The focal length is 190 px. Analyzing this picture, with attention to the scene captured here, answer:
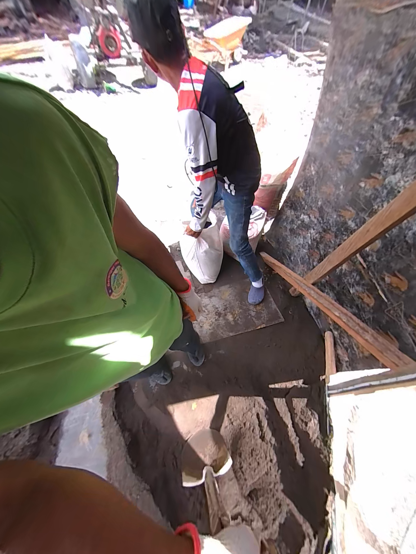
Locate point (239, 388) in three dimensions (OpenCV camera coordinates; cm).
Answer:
(19.4, 68.9, 114.7)

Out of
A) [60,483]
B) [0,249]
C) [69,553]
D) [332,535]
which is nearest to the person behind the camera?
[0,249]

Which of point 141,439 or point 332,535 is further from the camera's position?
point 141,439

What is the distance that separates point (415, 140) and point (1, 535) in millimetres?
1207

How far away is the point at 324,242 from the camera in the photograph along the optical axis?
1.140 m

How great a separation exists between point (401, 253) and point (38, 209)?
105.1cm

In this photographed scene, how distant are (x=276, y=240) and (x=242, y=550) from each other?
66.18 inches

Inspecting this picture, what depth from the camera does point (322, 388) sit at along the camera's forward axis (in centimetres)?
104.8

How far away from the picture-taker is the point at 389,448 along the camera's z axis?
1.063 m

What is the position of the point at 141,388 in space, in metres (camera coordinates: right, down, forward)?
(-0.417, 0.705, 1.173)

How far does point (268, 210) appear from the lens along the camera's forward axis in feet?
4.902

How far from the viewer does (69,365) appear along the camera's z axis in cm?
25.0

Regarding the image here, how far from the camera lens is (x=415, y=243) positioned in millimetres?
667

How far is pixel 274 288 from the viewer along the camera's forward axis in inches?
58.16

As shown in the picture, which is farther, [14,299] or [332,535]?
[332,535]

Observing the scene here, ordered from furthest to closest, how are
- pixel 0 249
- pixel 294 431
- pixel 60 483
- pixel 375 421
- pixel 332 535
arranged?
1. pixel 375 421
2. pixel 294 431
3. pixel 332 535
4. pixel 60 483
5. pixel 0 249

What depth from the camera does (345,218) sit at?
953mm

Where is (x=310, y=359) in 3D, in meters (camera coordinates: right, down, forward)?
(0.648, 0.523, 1.183)

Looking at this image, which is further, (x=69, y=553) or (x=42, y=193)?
(x=69, y=553)

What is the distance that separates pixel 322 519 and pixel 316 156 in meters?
1.656

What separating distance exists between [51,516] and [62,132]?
15.08 inches

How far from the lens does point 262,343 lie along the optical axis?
127.9cm

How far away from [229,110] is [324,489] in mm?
1536
